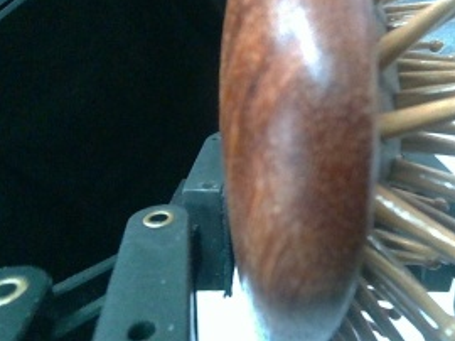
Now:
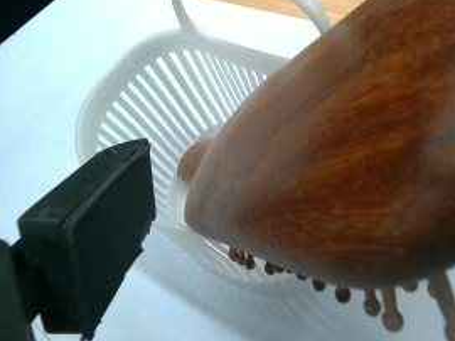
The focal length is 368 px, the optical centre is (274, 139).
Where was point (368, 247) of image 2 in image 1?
on the gripper
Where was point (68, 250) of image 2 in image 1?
on the gripper
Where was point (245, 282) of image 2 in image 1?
out of view
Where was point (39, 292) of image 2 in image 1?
on the gripper
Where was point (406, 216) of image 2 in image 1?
on the gripper
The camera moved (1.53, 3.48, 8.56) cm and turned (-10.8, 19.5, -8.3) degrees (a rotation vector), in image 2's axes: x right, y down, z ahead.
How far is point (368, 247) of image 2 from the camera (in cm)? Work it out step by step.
In image 1: it moves with the camera, so can't triangulate
Estimated depth ≈ 3.8 cm
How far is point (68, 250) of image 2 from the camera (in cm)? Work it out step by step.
In image 1: it moves with the camera, so can't triangulate
Estimated depth ≈ 5.9 cm
